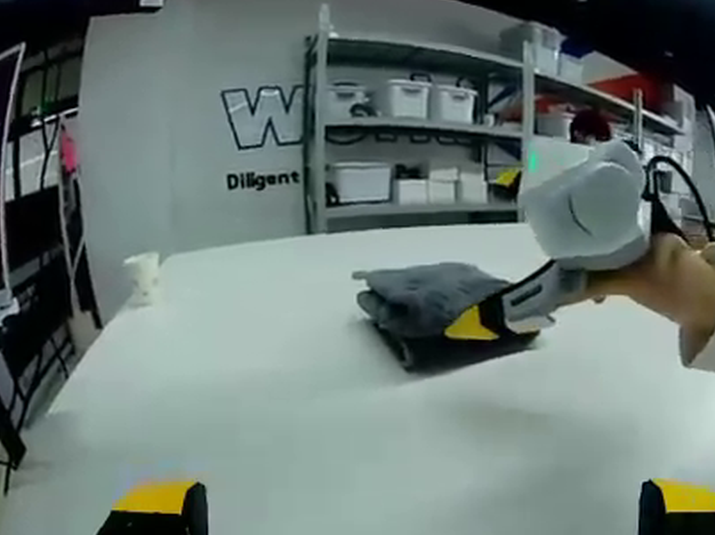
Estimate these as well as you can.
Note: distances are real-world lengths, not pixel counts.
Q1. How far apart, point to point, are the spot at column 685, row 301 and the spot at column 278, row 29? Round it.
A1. 3.0 m

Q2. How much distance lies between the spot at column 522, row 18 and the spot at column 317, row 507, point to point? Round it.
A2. 4.1 m

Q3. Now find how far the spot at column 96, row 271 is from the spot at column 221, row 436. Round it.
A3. 2.6 m

